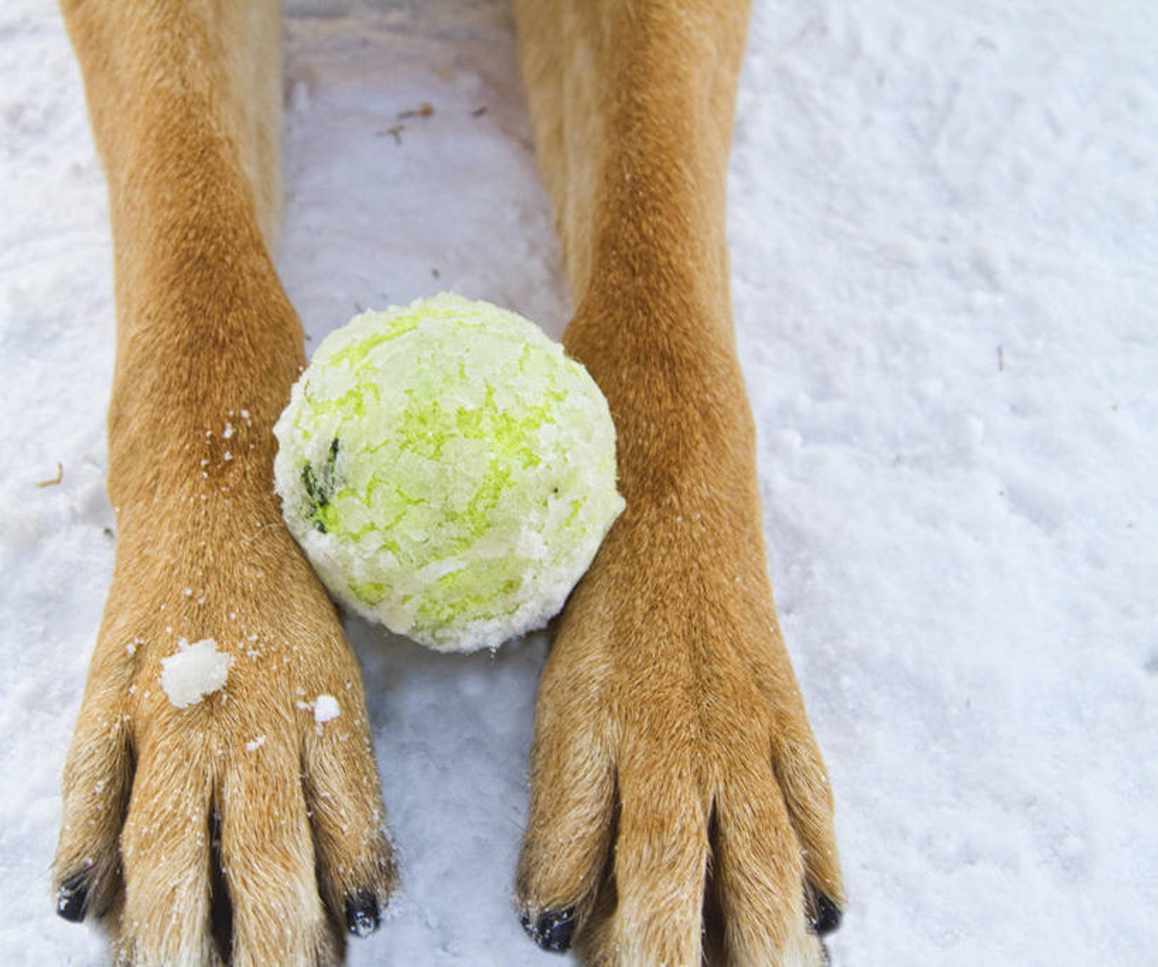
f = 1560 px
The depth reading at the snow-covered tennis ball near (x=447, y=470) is 0.296 metres.
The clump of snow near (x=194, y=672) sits 0.302 metres from the camera.
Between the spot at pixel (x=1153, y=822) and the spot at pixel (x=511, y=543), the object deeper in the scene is the spot at pixel (x=1153, y=822).
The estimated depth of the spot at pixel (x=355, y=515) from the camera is 0.302 metres.
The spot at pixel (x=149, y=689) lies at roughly 0.303 metres from the camera.
